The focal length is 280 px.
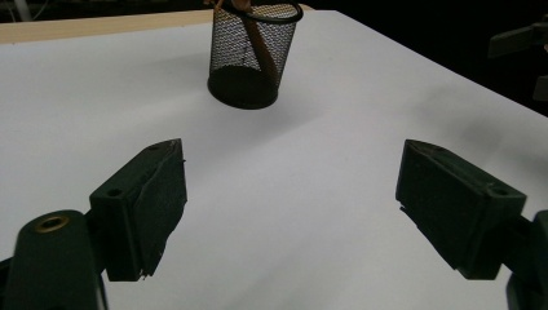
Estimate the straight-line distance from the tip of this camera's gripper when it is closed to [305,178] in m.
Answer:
0.145

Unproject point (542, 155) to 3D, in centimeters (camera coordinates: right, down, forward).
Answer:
(37.4, 0.1, 38.8)

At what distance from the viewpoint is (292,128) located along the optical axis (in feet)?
0.991

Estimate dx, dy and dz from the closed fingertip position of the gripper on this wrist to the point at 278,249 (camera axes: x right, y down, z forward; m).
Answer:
(-0.007, 0.066, 0.088)

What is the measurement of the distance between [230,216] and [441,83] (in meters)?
0.459

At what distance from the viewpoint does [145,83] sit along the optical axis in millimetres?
300

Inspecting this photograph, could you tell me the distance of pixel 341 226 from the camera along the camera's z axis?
226mm

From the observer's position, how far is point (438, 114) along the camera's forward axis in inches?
15.80

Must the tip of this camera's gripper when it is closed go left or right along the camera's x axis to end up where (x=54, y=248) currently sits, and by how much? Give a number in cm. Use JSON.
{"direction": "left", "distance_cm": 5.4}

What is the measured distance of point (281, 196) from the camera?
0.766 ft

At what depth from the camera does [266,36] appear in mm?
252

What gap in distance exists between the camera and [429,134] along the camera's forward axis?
356 millimetres

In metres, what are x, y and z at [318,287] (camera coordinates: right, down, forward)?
(0.030, 0.088, 0.187)

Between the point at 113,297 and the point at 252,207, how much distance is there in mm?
105

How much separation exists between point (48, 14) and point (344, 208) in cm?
204.9

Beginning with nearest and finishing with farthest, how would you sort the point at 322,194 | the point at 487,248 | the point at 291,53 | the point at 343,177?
1. the point at 487,248
2. the point at 322,194
3. the point at 343,177
4. the point at 291,53

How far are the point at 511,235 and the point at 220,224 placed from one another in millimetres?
170

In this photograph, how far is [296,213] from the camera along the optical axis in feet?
0.738

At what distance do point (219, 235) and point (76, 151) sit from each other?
0.434 feet

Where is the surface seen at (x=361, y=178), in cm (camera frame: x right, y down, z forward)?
(8.4, 2.3, 27.0)

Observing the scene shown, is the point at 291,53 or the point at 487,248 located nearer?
the point at 487,248

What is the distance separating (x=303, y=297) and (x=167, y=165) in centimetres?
14.0

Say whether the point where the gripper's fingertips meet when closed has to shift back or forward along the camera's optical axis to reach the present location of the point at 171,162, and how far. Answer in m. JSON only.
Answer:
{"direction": "back", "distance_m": 0.024}

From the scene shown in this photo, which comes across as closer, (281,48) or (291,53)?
(281,48)

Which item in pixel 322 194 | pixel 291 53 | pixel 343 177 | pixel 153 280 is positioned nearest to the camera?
pixel 153 280

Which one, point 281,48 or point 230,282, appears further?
point 281,48

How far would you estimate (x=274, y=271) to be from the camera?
0.615ft
